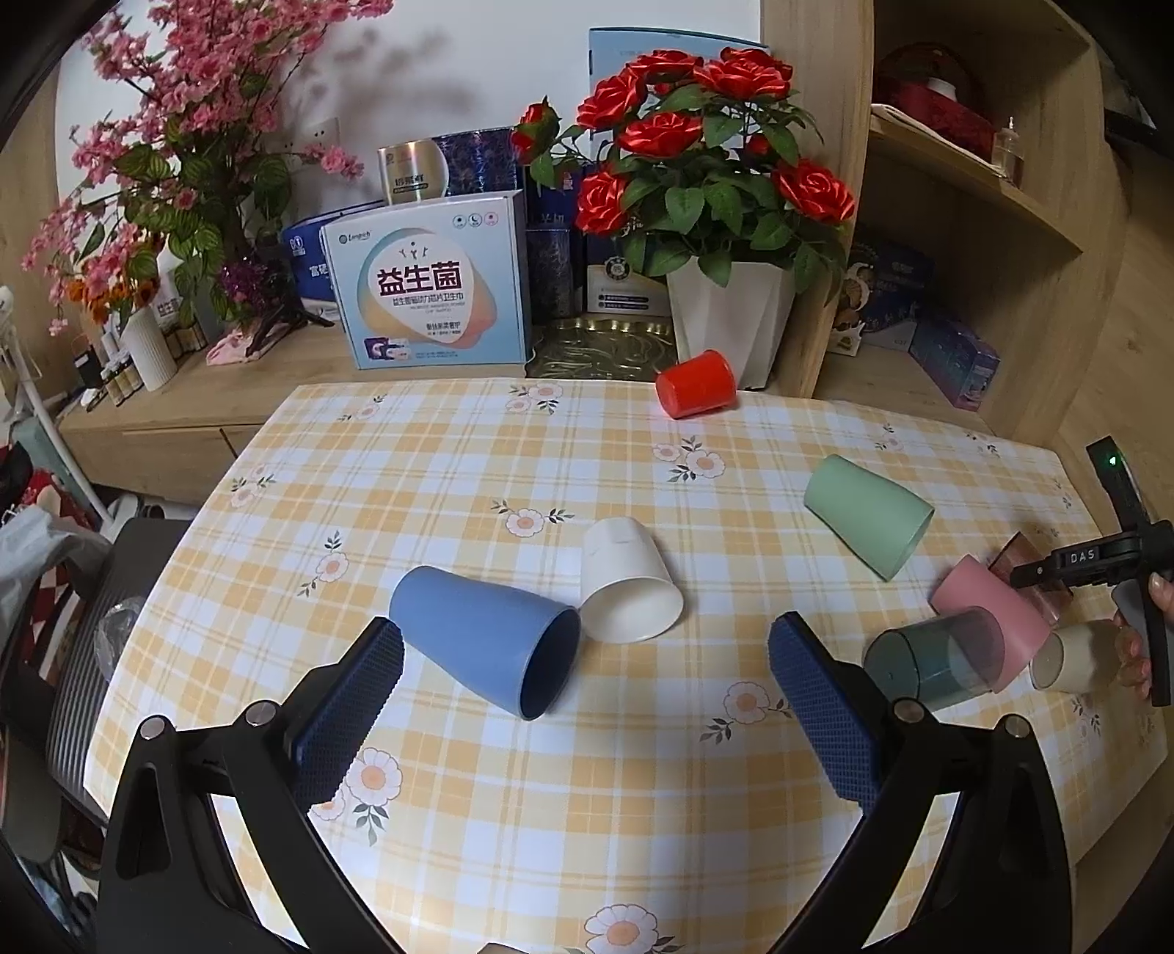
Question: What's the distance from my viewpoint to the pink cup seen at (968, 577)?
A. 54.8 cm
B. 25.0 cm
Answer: B. 25.0 cm

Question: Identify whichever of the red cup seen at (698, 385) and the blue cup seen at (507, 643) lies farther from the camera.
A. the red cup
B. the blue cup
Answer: A. the red cup

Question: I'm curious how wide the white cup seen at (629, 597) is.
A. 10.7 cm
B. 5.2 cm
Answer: B. 5.2 cm

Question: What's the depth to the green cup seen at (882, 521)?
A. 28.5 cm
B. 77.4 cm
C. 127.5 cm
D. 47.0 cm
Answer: A. 28.5 cm

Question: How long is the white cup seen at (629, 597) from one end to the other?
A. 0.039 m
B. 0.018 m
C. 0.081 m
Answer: C. 0.081 m

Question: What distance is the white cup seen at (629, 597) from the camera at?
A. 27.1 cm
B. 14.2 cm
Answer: A. 27.1 cm

